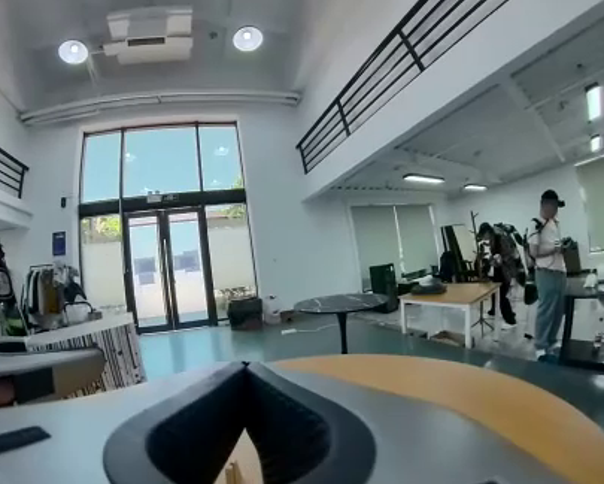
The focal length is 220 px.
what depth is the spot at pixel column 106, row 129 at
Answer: It's roughly 3.246 meters from the lens.
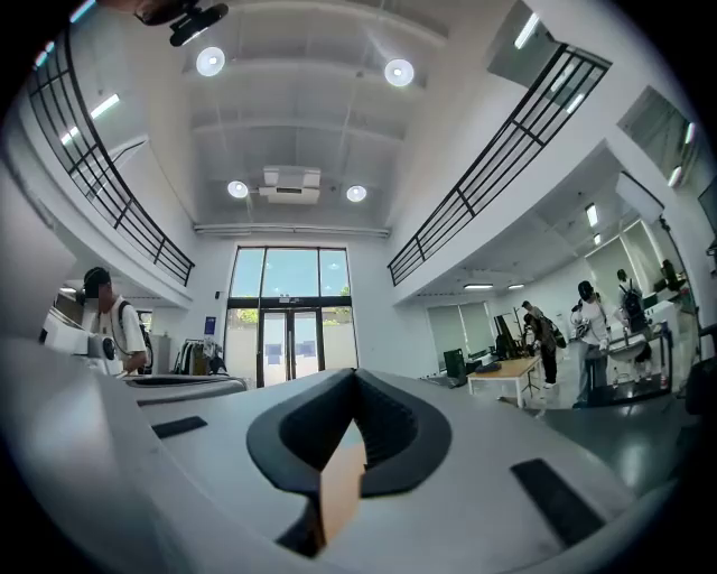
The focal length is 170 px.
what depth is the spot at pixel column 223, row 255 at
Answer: It's roughly 3.993 meters from the lens.
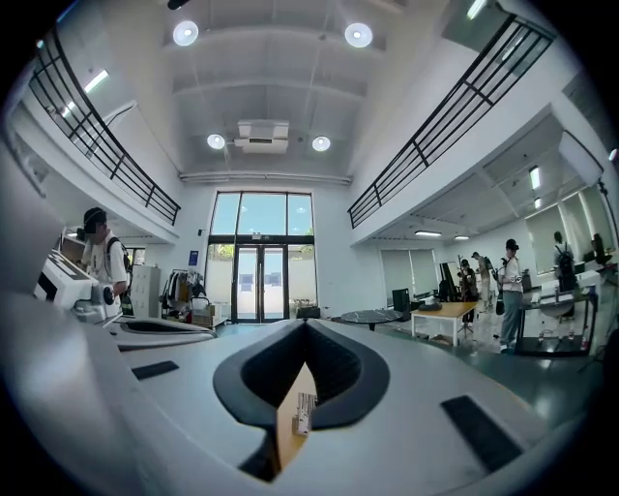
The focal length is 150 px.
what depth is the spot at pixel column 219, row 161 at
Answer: It's roughly 4.184 meters from the lens.
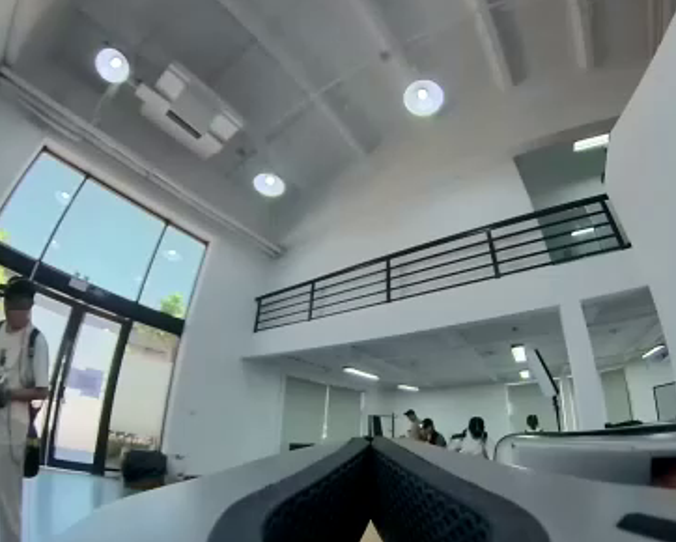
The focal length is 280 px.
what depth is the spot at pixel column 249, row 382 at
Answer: It's roughly 4.954 meters from the lens.
